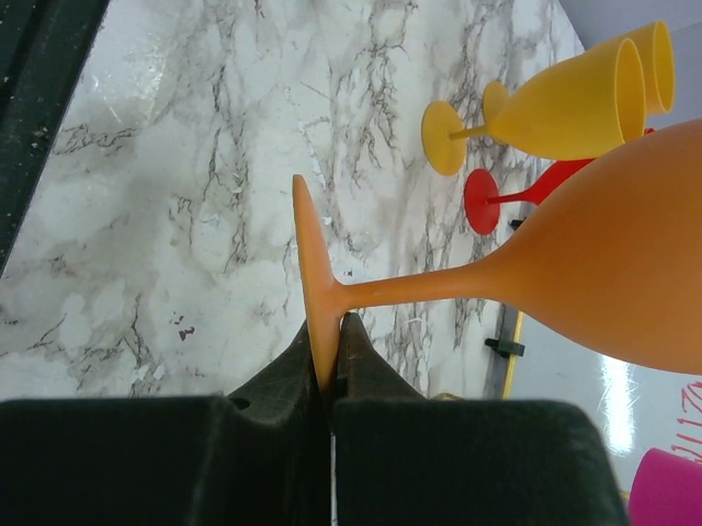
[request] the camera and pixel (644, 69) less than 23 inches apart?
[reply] Yes.
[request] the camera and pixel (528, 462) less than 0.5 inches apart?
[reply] No.
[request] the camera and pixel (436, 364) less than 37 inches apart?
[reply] Yes.
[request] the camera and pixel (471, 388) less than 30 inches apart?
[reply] Yes.
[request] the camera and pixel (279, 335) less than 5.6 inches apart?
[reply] No.
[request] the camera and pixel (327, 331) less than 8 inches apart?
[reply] Yes.
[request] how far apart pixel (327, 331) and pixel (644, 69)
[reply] ~16.3 inches.
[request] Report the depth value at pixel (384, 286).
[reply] ~4.9 inches.
